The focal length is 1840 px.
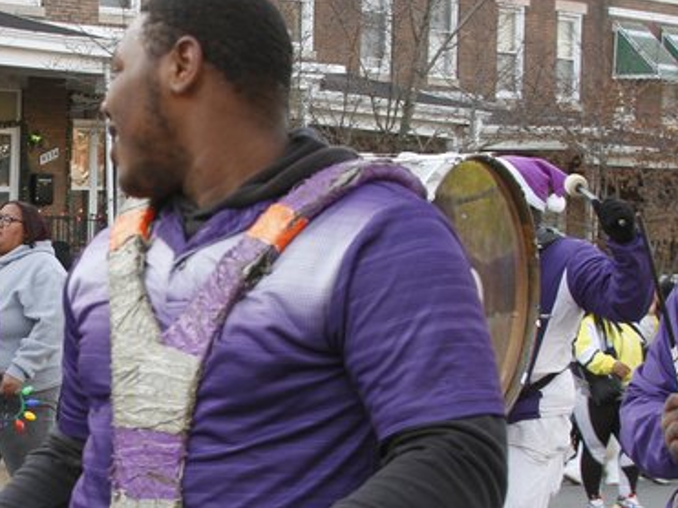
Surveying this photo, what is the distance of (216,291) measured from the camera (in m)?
2.56

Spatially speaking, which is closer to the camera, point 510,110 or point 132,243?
point 132,243

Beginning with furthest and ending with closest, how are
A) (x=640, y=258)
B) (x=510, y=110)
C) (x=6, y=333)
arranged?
(x=510, y=110)
(x=6, y=333)
(x=640, y=258)

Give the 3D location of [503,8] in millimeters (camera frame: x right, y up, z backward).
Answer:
(2818, 4255, -32935)

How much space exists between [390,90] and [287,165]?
21.7 meters

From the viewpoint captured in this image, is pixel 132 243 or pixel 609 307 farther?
pixel 609 307

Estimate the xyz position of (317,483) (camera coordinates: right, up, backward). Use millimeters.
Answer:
(-30, -318, -2551)

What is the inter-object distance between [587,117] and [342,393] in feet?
86.7

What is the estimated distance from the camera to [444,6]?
28469 millimetres

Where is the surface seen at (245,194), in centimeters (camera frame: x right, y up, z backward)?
(-13, 8, -264)

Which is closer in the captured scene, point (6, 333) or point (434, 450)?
point (434, 450)

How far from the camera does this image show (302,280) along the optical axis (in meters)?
2.52

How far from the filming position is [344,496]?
256 centimetres

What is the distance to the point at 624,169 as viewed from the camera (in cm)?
2991

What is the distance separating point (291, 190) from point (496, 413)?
43 cm

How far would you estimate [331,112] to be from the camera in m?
23.6

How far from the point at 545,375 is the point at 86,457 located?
4748 millimetres

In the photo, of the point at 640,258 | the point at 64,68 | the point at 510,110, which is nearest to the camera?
the point at 640,258

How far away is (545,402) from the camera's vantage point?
744cm

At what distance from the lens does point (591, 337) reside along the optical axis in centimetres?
1297

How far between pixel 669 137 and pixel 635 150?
1.86 feet

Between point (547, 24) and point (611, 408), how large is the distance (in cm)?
2234

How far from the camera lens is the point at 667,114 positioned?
98.9 ft
